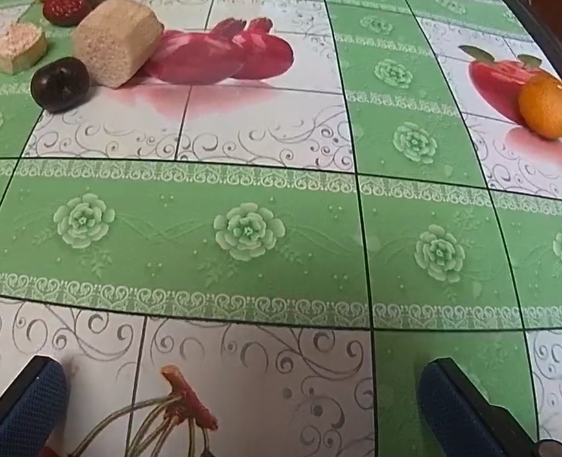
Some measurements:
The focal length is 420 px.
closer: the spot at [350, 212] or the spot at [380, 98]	the spot at [350, 212]
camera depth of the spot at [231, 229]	138 mm
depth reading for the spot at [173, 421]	102 mm
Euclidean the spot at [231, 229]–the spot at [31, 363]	75 mm
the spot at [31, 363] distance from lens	91 mm
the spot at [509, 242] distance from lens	146 mm
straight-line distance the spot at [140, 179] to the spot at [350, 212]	76 mm
